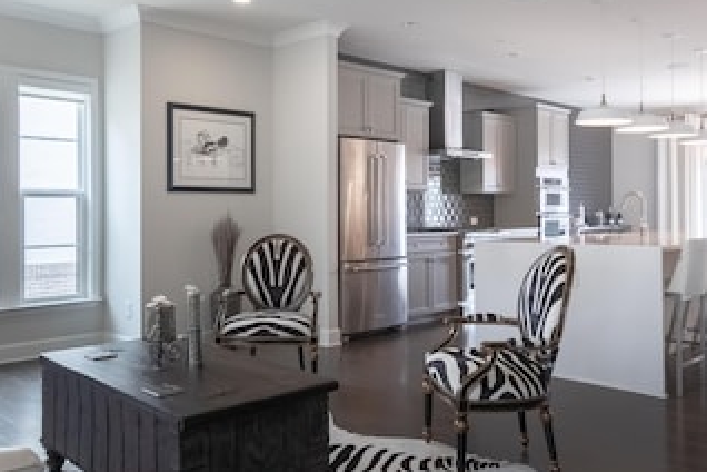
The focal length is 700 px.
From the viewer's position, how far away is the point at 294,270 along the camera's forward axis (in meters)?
5.19

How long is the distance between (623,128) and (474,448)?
3651mm

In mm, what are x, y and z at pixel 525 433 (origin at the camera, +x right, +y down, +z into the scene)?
(873, 1000, 3584)

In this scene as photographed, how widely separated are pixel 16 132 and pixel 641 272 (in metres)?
4.73

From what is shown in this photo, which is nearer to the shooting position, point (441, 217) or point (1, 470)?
point (1, 470)

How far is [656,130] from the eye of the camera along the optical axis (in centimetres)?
633

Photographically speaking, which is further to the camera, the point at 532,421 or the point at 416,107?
the point at 416,107

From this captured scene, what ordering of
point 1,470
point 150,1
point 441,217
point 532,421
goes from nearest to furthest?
1. point 1,470
2. point 532,421
3. point 150,1
4. point 441,217

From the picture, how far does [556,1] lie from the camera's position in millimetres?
5378

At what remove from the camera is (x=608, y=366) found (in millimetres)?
4802

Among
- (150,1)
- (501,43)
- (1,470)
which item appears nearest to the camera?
(1,470)

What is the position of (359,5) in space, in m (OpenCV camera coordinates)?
(0.04, -1.81, 5.48)

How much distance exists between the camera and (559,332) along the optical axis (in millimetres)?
3285

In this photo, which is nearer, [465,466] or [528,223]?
[465,466]

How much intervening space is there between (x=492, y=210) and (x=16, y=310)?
19.9 ft

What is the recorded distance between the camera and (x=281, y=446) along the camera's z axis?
2.59 meters

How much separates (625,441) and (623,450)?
0.15m

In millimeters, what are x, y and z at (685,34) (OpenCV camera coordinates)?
(3009, -1824, 6409)

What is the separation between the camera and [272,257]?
5208mm

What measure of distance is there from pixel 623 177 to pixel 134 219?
842 cm

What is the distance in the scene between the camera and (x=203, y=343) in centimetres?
300

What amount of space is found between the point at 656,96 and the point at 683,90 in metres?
0.58

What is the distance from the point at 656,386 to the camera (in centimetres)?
454
